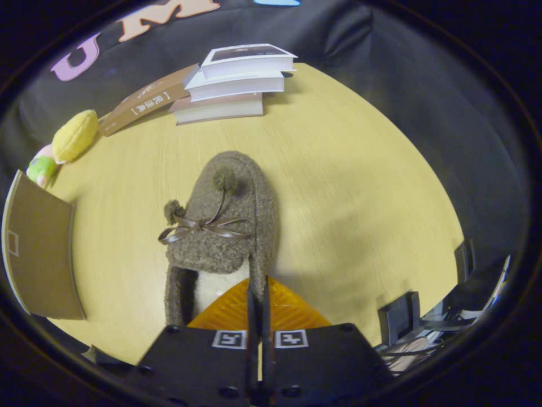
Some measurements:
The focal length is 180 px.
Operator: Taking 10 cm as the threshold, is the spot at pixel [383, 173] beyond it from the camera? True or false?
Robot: true
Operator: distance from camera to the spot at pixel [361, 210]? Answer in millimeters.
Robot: The spot at pixel [361, 210] sits about 207 mm away.
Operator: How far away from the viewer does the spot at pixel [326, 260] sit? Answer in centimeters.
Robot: It's about 18.2 cm away.
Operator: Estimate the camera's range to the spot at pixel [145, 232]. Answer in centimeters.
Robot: It's roughly 19.7 cm from the lens.
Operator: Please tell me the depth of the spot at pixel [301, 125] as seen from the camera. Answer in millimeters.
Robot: 275 mm.
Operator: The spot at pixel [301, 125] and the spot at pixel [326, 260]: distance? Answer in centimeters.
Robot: Roughly 23.4 cm in a straight line.
